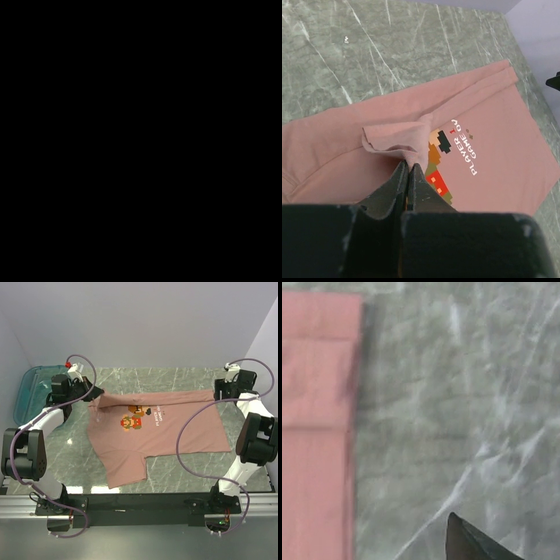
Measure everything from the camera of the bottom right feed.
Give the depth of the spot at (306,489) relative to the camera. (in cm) 23.2 cm
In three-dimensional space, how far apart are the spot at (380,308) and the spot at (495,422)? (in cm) 8.9 cm
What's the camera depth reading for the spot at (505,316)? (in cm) 26.4 cm
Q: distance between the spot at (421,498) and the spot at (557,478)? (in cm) 7.8 cm
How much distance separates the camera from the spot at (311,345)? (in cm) 23.0 cm
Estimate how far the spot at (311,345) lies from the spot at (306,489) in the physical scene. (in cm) 7.6 cm
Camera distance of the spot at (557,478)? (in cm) 26.1 cm
